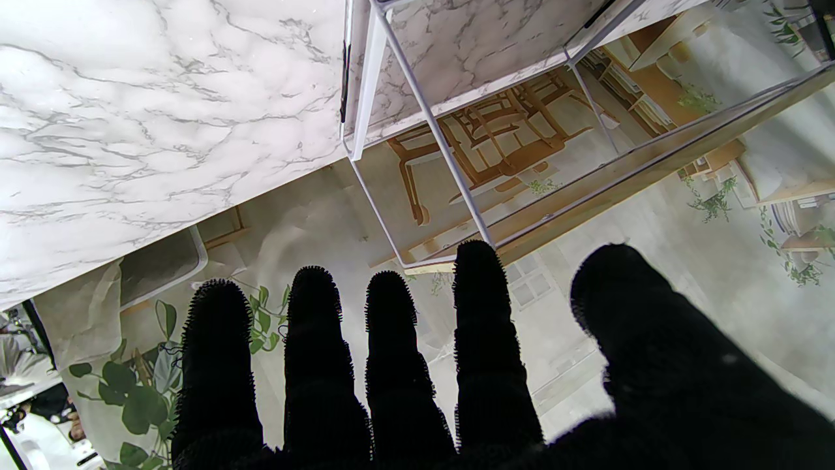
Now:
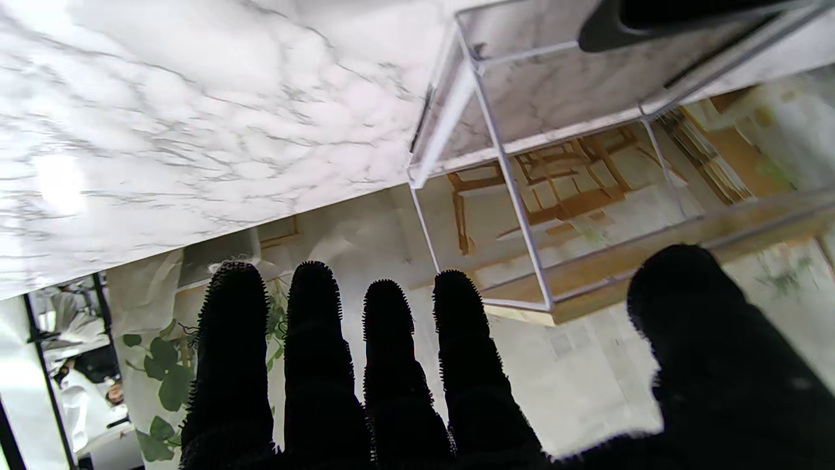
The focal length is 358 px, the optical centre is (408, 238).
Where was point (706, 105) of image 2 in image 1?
[627, 45]
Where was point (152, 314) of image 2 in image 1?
[97, 338]
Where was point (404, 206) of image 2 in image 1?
[350, 183]
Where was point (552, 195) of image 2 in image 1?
[496, 152]
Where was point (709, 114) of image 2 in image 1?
[631, 54]
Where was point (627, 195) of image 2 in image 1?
[566, 142]
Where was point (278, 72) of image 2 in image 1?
[161, 39]
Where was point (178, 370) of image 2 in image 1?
[139, 391]
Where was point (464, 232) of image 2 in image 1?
[416, 202]
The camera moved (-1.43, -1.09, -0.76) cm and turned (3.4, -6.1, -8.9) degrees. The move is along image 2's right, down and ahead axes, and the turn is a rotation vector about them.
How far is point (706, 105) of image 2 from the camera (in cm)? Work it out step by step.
Match in image 1: (627, 45)
Lens distortion: small
With the camera's turn undone = (627, 45) rotated by (-3.4, 6.1, 8.9) degrees = (704, 98)
Parallax in y = 98 − 105 = -7 px, too small to triangulate
Estimated depth ≈ 96.8 cm
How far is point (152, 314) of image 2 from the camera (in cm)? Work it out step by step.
Match in image 1: (97, 338)
Lens distortion: small
With the camera's turn undone = (97, 338) rotated by (-3.4, 6.1, 8.9) degrees = (143, 308)
Parallax in x = 143 − 152 = -9 px, too small to triangulate
Estimated depth ≈ 67.9 cm
